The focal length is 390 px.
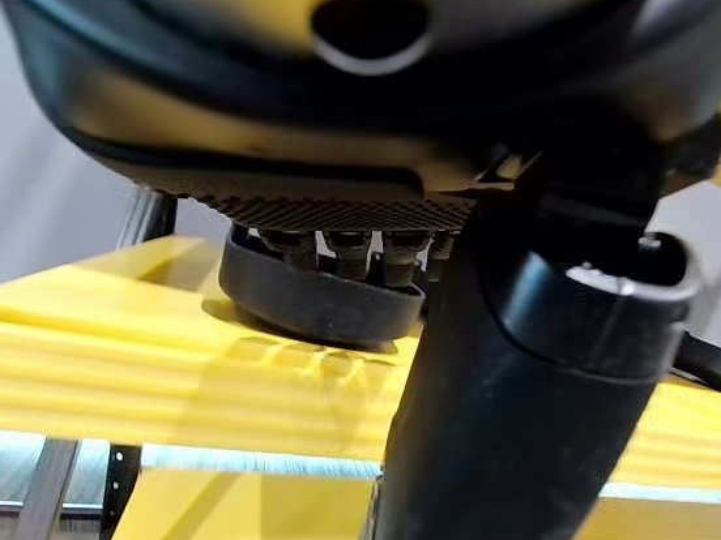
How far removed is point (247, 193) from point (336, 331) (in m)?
0.124

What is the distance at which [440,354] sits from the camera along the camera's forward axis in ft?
0.268

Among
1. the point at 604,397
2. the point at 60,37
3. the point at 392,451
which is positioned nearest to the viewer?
the point at 60,37

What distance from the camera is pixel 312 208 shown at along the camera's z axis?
0.082m

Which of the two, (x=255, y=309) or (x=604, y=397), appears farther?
(x=255, y=309)

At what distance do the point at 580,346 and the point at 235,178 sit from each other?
0.063 metres

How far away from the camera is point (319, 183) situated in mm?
66

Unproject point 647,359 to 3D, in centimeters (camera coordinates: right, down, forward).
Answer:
(4.8, 1.5, 6.2)

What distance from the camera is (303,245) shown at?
144mm

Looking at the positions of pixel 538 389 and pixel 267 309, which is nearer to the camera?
pixel 538 389

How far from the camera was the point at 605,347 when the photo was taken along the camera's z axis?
0.062 meters

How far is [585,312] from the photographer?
2.43 inches

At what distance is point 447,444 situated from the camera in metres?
0.080

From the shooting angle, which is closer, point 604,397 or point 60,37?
point 60,37

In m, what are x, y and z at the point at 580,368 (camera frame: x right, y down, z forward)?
(0.037, 0.017, 0.065)

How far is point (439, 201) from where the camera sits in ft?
0.244

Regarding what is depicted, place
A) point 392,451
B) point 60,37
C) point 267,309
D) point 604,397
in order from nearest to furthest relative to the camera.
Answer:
point 60,37 → point 604,397 → point 392,451 → point 267,309

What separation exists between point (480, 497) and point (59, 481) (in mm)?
489

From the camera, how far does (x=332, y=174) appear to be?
0.062 meters

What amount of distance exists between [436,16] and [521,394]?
6.0 centimetres

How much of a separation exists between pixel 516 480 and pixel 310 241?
99mm

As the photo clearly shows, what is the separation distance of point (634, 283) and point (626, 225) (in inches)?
0.41

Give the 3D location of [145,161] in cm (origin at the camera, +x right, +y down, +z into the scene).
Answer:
(-3.1, -1.5, 5.9)
